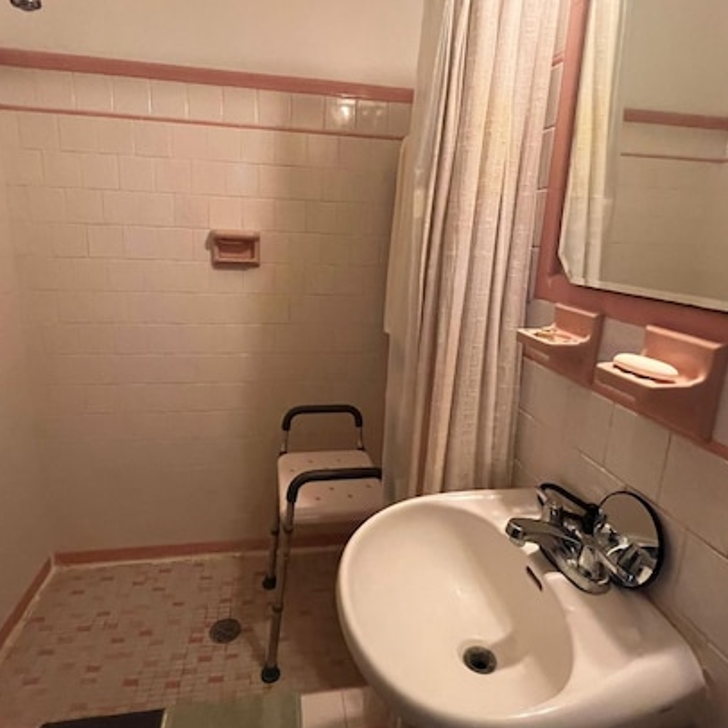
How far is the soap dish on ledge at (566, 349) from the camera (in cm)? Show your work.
Edges: (518, 331), (598, 350)
Actual size ~ 14.5 cm
Apparent size = sqrt((598 - 518)**2 + (350 - 331)**2) = 82 px
Focal length ~ 460 px
Depth = focal length * actual size / apparent size = 460 * 14.5 / 82 = 81.3 cm
